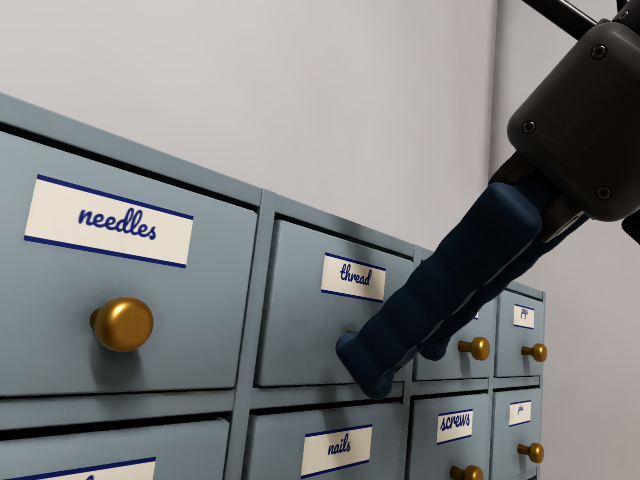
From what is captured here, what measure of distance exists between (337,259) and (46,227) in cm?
15.1

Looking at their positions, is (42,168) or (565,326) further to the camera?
(565,326)

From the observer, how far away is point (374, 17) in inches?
24.28

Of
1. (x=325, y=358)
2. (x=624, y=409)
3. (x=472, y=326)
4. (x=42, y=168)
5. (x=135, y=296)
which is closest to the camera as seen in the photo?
(x=42, y=168)

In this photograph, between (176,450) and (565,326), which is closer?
(176,450)

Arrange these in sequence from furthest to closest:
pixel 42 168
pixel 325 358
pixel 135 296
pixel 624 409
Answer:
pixel 624 409, pixel 325 358, pixel 135 296, pixel 42 168

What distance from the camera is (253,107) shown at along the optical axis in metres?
0.46

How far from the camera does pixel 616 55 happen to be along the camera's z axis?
135 millimetres

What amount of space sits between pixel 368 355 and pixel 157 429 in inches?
3.70

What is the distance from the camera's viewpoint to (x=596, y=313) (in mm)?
723

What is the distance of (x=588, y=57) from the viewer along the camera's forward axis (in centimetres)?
13.9

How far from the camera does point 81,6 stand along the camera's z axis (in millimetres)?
341

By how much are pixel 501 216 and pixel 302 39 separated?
418 mm

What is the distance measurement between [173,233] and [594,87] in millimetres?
154

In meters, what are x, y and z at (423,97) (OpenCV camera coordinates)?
(0.153, -0.210, 0.707)

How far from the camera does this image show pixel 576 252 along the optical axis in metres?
0.76

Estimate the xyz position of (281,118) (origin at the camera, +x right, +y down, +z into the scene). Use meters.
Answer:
(-0.039, -0.123, 0.486)

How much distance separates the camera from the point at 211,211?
0.21 meters

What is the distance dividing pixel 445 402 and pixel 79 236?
293 mm

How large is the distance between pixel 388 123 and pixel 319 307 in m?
0.43

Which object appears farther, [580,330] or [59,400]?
[580,330]

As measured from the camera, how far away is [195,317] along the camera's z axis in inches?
7.86

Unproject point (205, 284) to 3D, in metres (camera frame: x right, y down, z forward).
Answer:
(-0.049, 0.019, 0.204)
